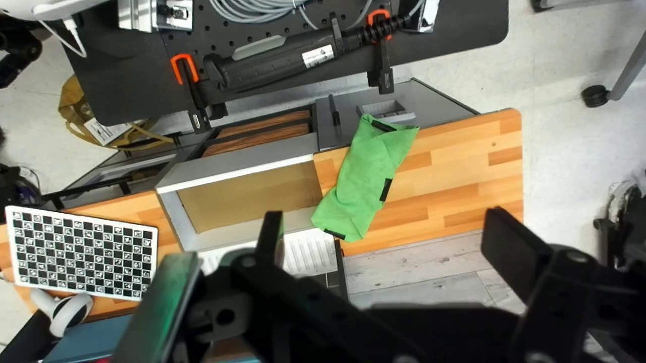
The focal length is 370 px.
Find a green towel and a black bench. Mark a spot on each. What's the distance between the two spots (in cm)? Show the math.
Green towel: pixel (364, 176), depth: about 72.1 cm
Black bench: pixel (126, 96), depth: about 60.8 cm
Gap across the image: about 42.3 cm
Depth gap = 72.1 - 60.8 = 11.3 cm
Distance = sqrt(gap across the image^2 + depth gap^2) = sqrt(42.3^2 + 11.3^2) = 43.8 cm
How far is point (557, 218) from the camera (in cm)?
141.4
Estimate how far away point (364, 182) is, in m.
0.727
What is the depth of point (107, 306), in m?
0.896
